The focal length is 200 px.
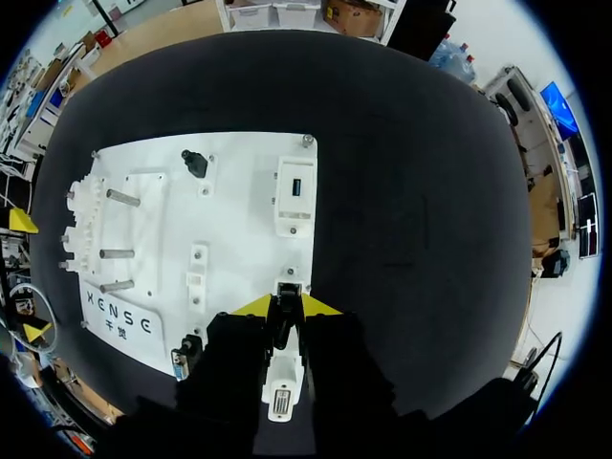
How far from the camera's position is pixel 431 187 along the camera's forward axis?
175 mm

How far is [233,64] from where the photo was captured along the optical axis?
18.6 cm

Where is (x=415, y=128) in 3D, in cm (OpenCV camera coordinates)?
(13.5, -10.7, 17.9)

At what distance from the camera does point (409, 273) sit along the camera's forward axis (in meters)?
0.17

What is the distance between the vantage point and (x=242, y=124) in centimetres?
17.4

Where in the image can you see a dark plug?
(285,324)

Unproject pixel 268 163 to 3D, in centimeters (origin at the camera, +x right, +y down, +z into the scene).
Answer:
(-2.3, -5.1, 16.3)

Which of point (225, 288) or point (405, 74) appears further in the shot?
point (405, 74)

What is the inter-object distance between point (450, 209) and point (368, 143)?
0.12 metres

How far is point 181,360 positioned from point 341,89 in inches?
11.53

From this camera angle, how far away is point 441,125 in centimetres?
18.1

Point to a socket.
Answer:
(289, 288)

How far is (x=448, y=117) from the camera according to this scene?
18.4 cm

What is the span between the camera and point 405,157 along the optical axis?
177mm

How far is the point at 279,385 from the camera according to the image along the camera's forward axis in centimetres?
9.1

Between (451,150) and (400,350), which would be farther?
(451,150)

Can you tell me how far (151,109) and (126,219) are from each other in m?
0.14

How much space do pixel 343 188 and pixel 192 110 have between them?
0.18 m

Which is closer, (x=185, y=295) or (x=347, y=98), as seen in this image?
(x=185, y=295)
